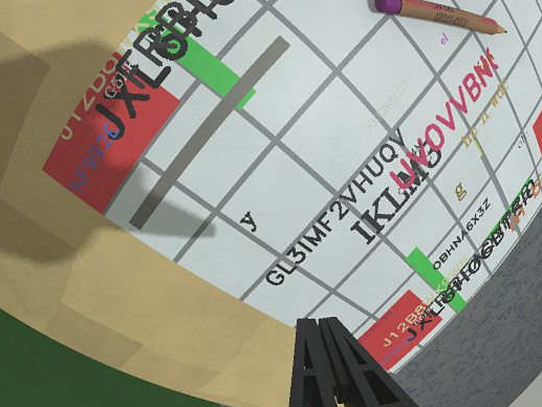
farther one between the spot at pixel x=46, y=269 and the spot at pixel x=215, y=8	spot at pixel x=46, y=269
lens-to-spot at pixel x=459, y=41 distance (mm)	145
the spot at pixel x=341, y=108 depth from viewpoint (mm)	147
spatial distance the pen located at x=435, y=13 to the spot at pixel x=215, y=8 (mm)	112
the pen located at x=435, y=13 camera depth (mm)	127
the spot at pixel x=434, y=328 or the spot at pixel x=3, y=298 nearer camera	spot at pixel x=3, y=298
